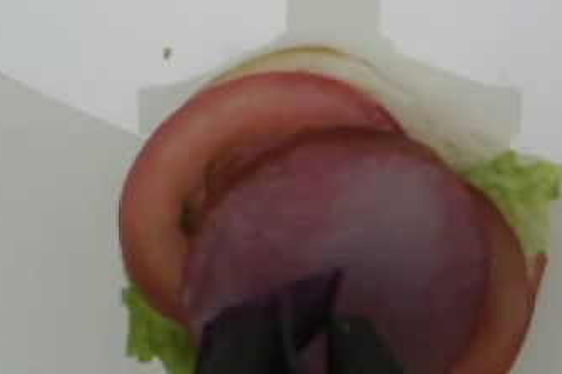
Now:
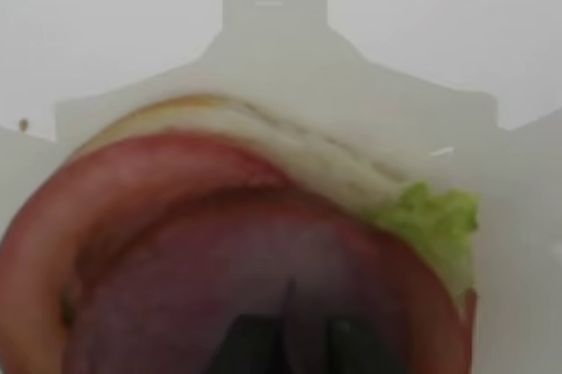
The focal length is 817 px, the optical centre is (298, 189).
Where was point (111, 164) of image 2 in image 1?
[249, 92]
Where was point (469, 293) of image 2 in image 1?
[540, 256]
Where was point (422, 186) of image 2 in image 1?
[512, 154]
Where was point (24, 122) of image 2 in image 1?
[167, 50]
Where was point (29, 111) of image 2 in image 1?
[172, 41]
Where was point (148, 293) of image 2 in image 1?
[270, 203]
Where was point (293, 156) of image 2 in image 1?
[403, 110]
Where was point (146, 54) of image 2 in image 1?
[283, 5]
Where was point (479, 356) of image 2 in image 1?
[531, 324]
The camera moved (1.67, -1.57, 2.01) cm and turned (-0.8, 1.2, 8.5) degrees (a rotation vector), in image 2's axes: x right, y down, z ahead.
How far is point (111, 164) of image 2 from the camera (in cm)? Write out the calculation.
In image 1: (249, 92)
Lens distortion: small
Without the rotation = (249, 92) rotated by (0.8, -1.2, -8.5) degrees = (217, 90)
Disparity in x = 217 - 111 = 106 px
Pixels from centre = 217 - 298 = -81 px
Depth = (focal length · move right - pixels from centre · move ahead) / disparity = (817 · 1.67 - (-81) · 2.01) / 106 = (1364.39 - (-162.81)) / 106 = 1527.2 / 106 = 14.4 cm
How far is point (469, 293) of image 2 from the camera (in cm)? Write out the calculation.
In image 1: (540, 256)
Lens distortion: small
Without the rotation = (540, 256) rotated by (0.8, -1.2, -8.5) degrees = (528, 209)
Disparity in y = 209 - 293 = -84 px
Pixels from centre = 209 - 189 = 20 px
Depth = (focal length · move down - pixels from centre · move ahead) / disparity = (817 · (-1.57) - 20 · 2.01) / (-84) = (-1282.69 - 40.2) / (-84) = -1322.89 / (-84) = 15.7 cm
